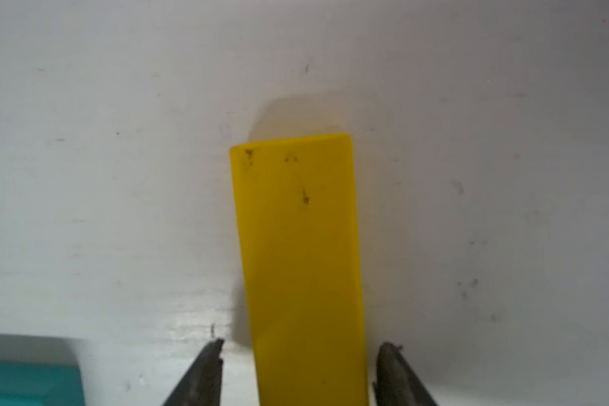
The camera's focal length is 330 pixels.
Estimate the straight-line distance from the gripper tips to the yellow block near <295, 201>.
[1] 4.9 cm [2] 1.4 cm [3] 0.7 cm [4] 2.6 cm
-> [1] 4.9 cm
